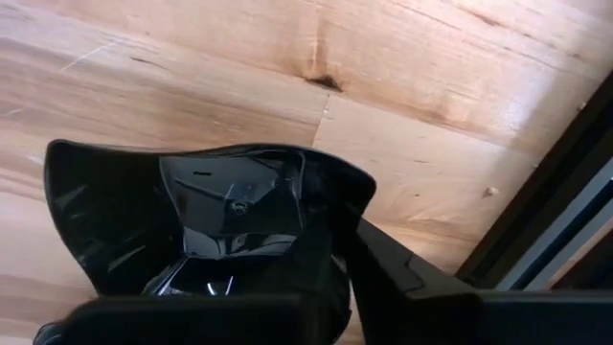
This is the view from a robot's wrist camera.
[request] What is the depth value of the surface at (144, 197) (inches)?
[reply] 4.2 inches.
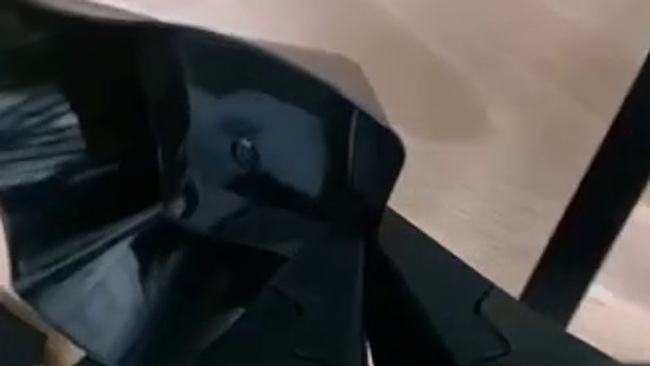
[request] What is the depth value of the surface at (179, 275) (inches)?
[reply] 4.8 inches.
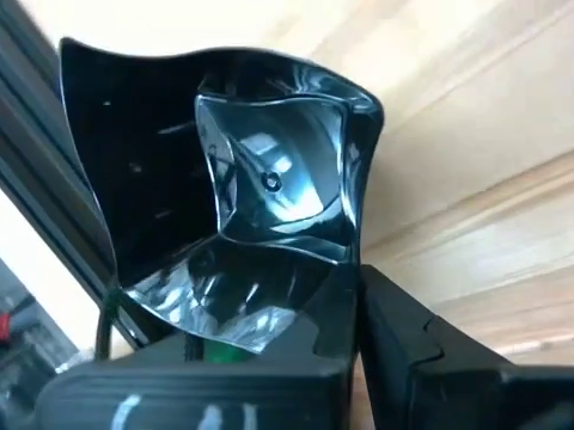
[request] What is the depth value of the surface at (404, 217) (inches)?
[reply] 5.0 inches.
